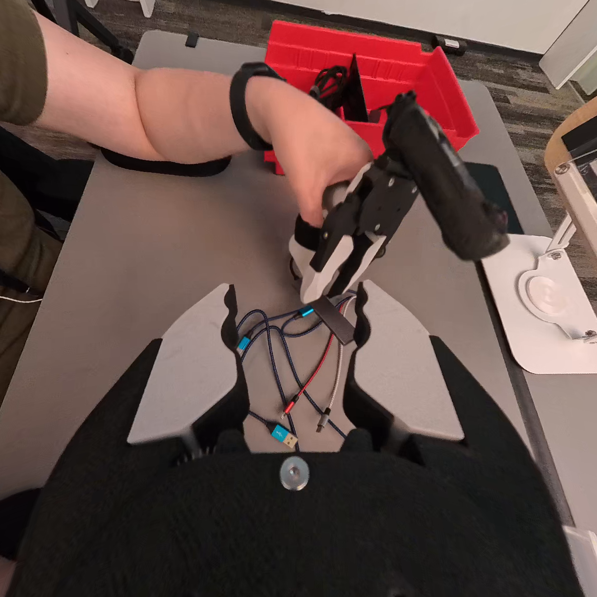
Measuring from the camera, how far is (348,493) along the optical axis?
0.047 meters

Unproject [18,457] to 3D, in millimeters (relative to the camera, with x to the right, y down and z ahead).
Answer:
(-260, 148, 233)

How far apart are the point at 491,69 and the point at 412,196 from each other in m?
3.170

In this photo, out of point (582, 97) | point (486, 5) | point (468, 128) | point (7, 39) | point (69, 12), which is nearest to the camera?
point (7, 39)

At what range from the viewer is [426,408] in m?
0.066

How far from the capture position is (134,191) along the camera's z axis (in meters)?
0.357

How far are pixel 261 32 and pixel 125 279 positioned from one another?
2.488m

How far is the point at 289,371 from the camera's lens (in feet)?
0.971

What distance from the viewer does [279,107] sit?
8.12 inches

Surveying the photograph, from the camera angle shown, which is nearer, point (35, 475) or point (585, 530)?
point (585, 530)

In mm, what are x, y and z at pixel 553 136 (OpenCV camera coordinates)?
(313, -198, 308)

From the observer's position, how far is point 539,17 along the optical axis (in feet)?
6.874

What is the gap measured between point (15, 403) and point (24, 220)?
0.217 metres

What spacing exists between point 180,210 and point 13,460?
1.039 feet

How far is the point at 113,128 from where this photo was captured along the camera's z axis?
0.993ft

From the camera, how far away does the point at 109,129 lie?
0.993ft

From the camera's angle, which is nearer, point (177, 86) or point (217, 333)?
point (217, 333)
